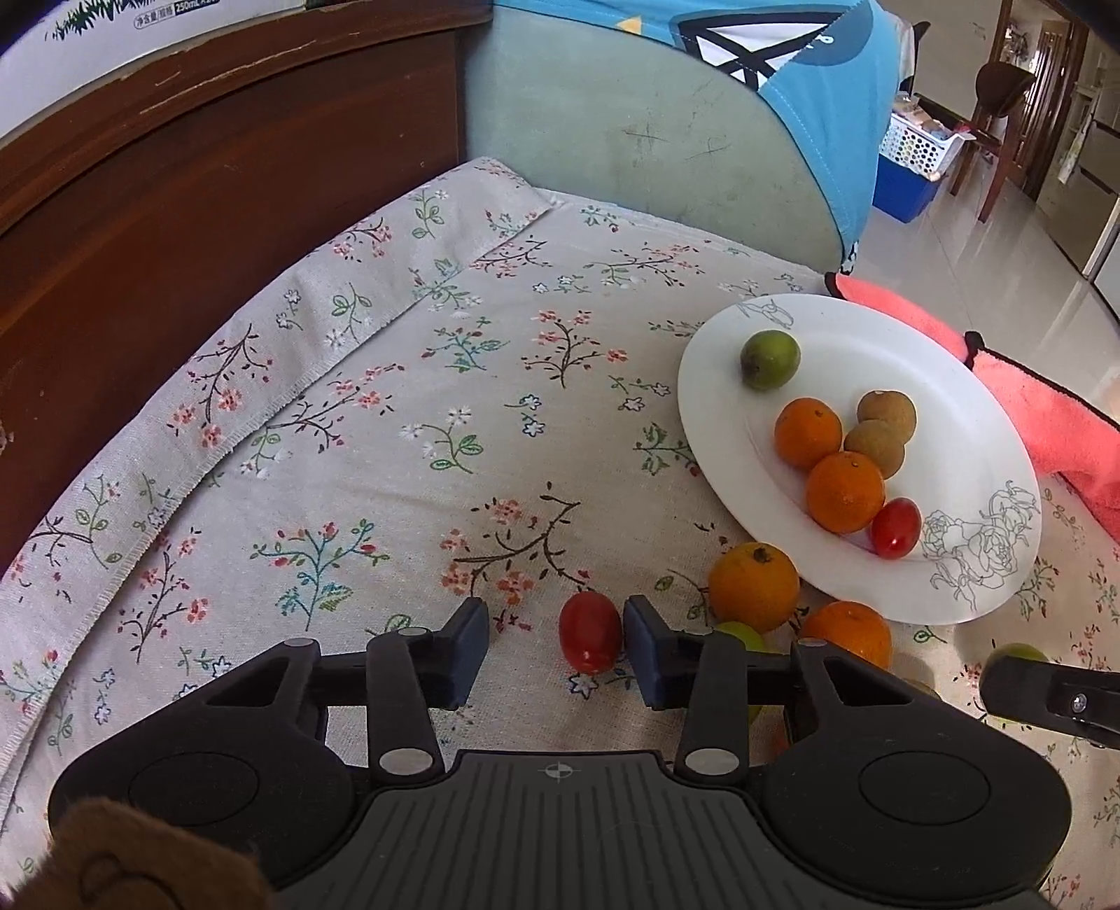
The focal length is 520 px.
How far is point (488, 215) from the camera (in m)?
0.325
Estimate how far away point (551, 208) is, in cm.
35.4
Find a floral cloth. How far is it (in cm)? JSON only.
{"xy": [441, 412], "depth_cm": 22.6}
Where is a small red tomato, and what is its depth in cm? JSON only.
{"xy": [589, 617], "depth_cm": 15.7}
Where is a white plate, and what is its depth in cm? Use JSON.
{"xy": [970, 478], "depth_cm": 20.9}
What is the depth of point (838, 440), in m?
0.197
